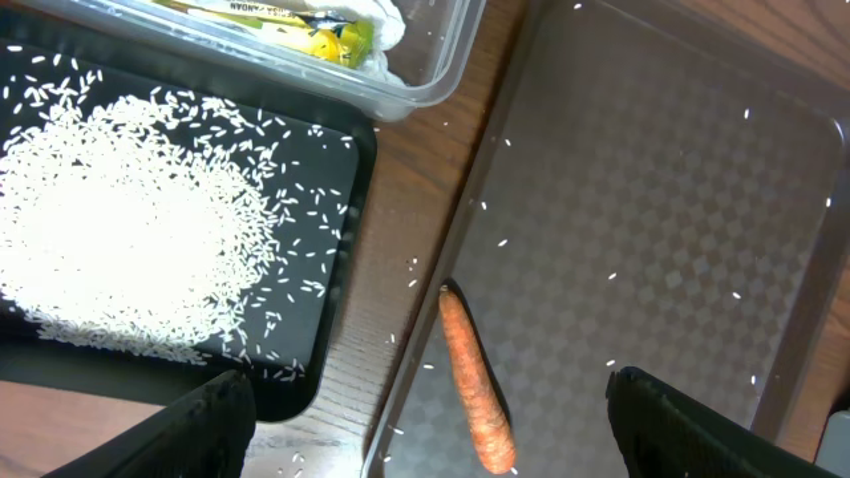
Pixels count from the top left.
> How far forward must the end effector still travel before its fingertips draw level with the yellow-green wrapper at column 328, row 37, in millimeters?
203 mm
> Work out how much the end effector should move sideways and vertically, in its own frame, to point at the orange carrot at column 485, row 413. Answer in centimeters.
right: 3.7 cm, then down: 15.2 cm
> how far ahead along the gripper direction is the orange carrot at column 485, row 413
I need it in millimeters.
130 mm
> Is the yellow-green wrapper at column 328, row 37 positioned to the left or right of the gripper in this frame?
left
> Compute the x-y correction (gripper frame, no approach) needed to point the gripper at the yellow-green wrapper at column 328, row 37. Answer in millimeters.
left: 57 mm, then up: 68 mm
